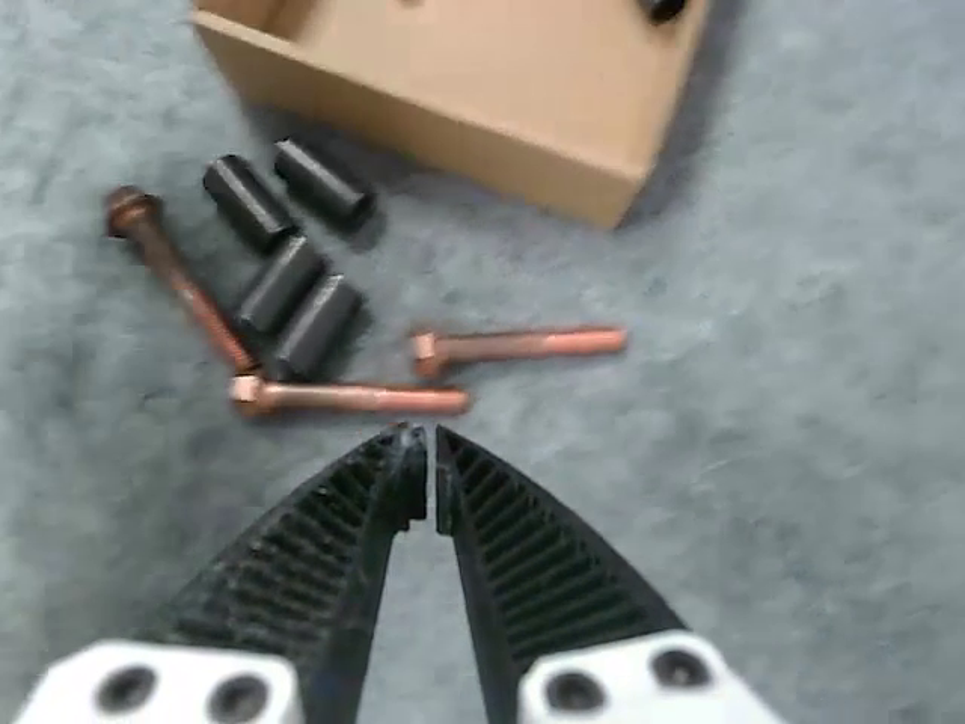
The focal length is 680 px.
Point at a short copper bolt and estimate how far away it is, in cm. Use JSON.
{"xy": [257, 395], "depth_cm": 21.9}
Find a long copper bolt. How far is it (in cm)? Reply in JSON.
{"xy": [438, 350], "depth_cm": 22.2}
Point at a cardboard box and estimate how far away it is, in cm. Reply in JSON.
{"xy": [545, 98], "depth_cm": 25.2}
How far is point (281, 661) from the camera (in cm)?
7.5
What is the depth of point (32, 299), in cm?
23.7
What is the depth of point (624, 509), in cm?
22.5
